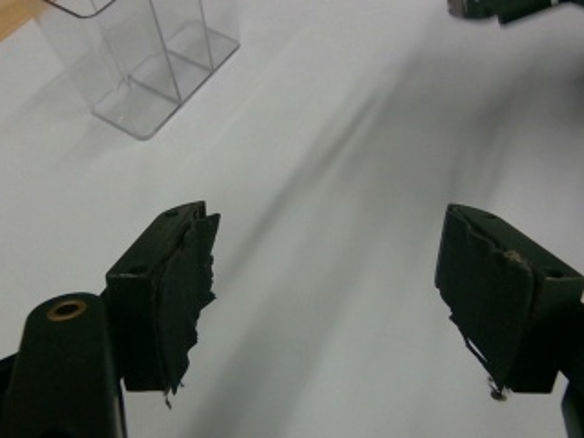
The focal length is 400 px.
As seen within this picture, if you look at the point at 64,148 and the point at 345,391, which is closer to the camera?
the point at 345,391

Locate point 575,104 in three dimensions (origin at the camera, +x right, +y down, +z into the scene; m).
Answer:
(0.228, -0.092, 0.318)

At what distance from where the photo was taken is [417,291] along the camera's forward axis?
245 mm

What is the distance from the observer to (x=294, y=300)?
9.48 inches

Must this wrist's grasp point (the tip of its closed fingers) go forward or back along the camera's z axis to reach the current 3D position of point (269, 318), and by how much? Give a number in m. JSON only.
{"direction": "forward", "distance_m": 0.122}

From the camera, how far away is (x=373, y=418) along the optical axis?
8.35 inches

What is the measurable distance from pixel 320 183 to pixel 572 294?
0.216 m

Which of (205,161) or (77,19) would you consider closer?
(77,19)

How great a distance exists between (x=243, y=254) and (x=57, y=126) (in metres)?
0.181

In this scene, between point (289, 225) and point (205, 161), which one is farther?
point (205, 161)

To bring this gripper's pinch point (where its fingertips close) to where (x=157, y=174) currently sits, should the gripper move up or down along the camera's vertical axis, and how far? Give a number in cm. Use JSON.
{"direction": "up", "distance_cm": 3.9}

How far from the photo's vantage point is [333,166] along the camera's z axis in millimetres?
286

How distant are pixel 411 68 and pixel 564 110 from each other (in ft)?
0.409

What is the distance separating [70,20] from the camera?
0.226 metres

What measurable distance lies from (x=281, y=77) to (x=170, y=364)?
11.36 inches

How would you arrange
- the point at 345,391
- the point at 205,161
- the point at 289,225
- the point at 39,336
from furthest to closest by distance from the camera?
the point at 205,161 → the point at 289,225 → the point at 345,391 → the point at 39,336

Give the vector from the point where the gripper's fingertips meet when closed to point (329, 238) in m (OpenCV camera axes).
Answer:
(0.016, 0.005, 0.147)

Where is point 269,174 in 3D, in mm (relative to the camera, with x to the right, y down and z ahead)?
(-16, -32, 282)

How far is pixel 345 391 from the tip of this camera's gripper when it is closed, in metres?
0.138

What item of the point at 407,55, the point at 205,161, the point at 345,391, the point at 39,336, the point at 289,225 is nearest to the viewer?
the point at 39,336

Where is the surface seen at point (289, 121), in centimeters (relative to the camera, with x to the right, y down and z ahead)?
(-0.2, -7.5, 30.4)

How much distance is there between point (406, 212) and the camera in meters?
0.270

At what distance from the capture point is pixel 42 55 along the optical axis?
33.5cm

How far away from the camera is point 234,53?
0.337m

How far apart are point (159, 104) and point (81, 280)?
5.23 inches

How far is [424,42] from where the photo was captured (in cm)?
34.6

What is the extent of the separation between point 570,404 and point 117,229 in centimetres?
25.4
